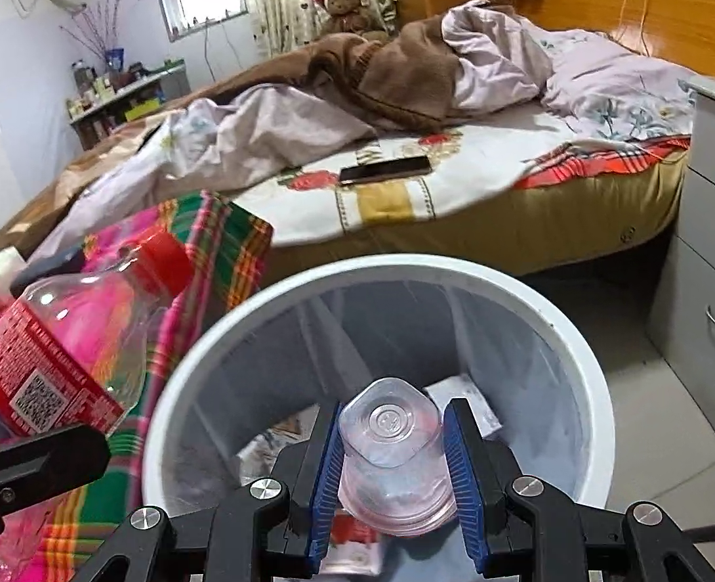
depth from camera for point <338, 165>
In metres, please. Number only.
0.743
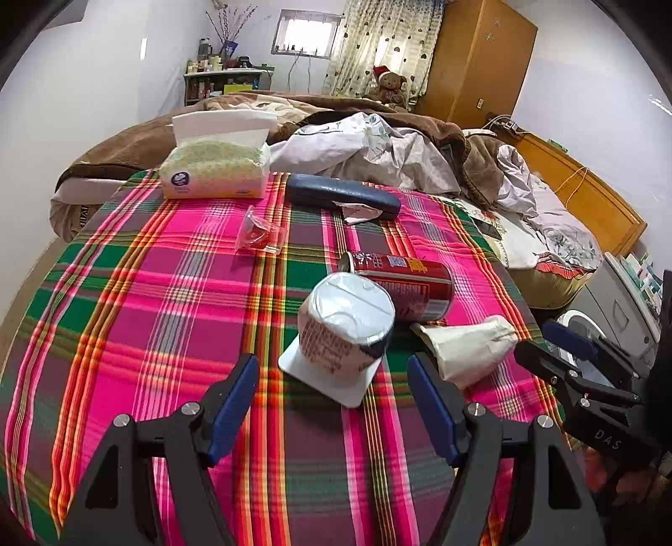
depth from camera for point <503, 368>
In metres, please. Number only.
0.196
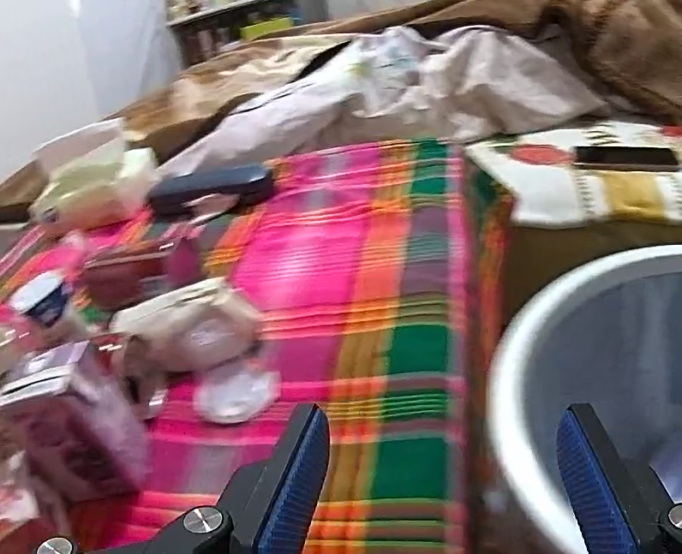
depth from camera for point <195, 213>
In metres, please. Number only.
0.496
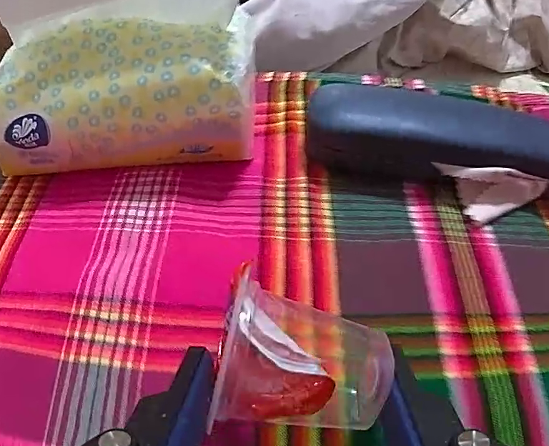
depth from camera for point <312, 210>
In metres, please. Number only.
0.190
